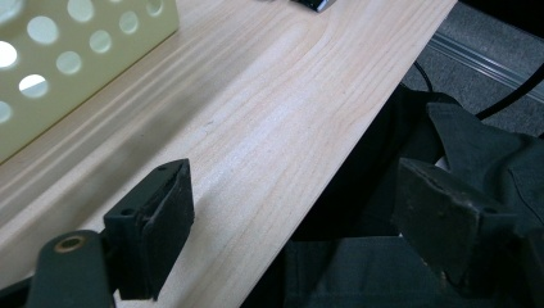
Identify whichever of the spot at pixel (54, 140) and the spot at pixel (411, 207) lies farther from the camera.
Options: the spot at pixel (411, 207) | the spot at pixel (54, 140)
the spot at pixel (54, 140)
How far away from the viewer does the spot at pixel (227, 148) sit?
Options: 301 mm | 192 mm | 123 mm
123 mm
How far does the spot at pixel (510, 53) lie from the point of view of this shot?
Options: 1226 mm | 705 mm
1226 mm
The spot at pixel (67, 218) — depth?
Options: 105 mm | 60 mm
105 mm
